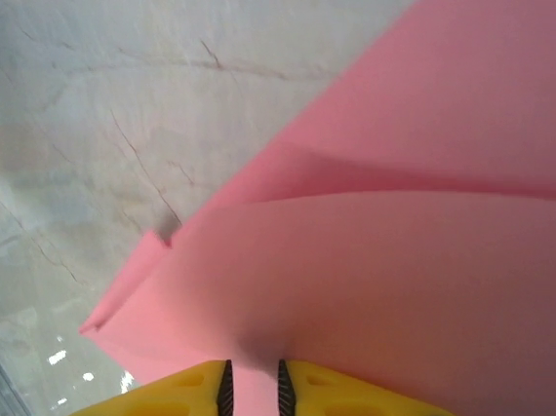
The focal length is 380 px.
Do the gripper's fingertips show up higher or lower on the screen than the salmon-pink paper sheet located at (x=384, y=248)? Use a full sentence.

In the 2D image, the gripper's fingertips appear lower than the salmon-pink paper sheet located at (x=384, y=248).

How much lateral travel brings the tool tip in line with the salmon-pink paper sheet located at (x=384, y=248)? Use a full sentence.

The lateral move that lines the hand up with the salmon-pink paper sheet located at (x=384, y=248) is 0.9 inches to the right.

